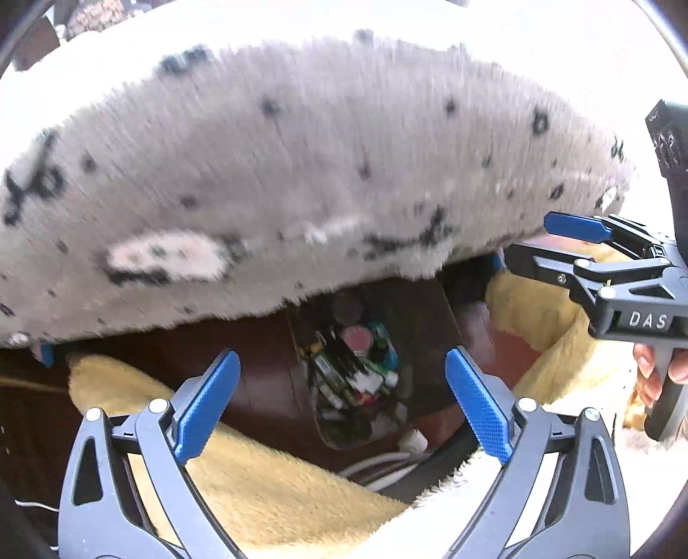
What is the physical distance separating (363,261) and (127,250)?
18.9cm

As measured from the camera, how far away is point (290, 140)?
0.11m

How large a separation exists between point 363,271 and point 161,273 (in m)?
0.18

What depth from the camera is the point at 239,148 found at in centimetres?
10.7

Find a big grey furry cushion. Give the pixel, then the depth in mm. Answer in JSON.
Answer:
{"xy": [301, 172], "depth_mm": 130}

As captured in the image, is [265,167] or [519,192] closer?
[265,167]

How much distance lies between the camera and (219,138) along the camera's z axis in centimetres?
10.1

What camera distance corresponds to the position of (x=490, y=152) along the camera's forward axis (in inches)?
6.02

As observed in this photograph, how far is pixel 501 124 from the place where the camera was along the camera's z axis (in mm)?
136

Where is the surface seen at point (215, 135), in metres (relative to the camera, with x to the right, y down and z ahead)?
(-0.060, -0.065, 0.099)

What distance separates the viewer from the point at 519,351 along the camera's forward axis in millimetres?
598

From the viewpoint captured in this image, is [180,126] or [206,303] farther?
[206,303]

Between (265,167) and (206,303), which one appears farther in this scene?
(206,303)

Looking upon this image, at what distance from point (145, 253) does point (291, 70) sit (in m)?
0.13

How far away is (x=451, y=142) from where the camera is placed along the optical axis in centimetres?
13.9

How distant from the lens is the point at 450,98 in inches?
4.68

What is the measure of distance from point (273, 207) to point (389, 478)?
0.33 m

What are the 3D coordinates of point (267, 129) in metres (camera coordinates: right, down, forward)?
(-0.036, -0.068, 0.106)
